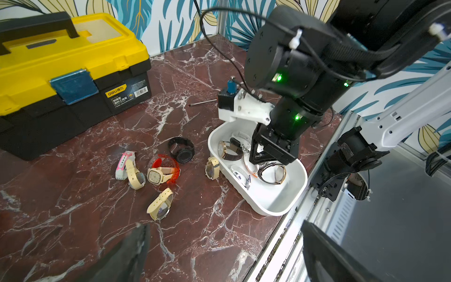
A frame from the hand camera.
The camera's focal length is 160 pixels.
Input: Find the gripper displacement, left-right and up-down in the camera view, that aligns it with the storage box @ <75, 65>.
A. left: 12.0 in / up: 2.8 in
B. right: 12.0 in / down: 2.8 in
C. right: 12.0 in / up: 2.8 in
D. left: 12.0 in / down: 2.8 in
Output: A
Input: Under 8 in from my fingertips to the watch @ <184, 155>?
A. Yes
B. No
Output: B
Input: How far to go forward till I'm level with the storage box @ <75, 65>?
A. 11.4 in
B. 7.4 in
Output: A
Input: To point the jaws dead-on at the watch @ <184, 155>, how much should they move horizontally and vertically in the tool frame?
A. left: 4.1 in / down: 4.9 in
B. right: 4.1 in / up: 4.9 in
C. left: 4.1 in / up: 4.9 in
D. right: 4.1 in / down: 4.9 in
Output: A
